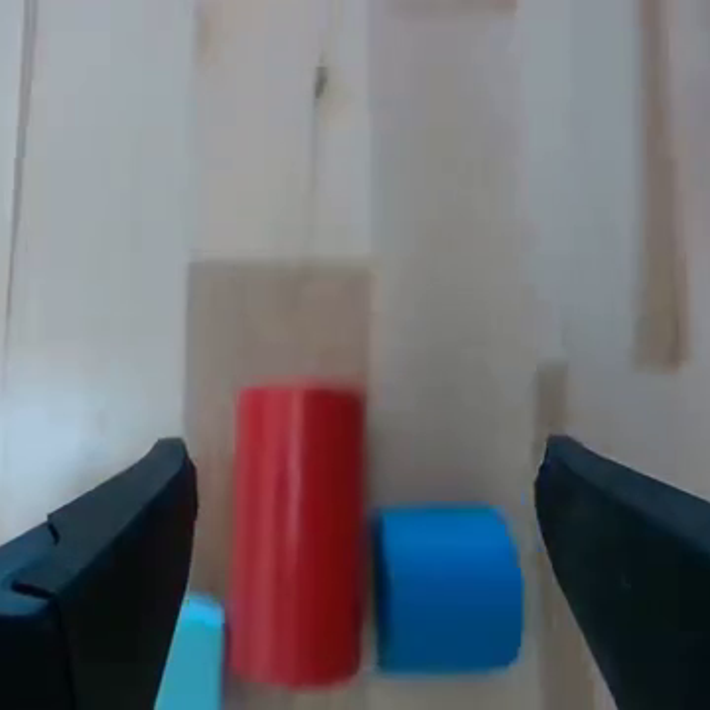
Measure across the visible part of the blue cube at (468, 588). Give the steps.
Actual span: about 3.3 cm
Opposite edges: (373, 590), (523, 587)
Apparent span = sqrt((523 - 373)^2 + (590 - 587)^2) = 150 px
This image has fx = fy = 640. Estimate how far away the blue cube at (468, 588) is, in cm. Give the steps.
Depth = focal length * actual span / apparent span = 640 * 3.3 / 150 = 14.1 cm
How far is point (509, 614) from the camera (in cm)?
14.1
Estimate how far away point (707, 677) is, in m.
0.07
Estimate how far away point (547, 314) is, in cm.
16.8
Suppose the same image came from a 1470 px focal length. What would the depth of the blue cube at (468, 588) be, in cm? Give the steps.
Depth = focal length * actual span / apparent span = 1470 * 3.3 / 150 = 32.3 cm
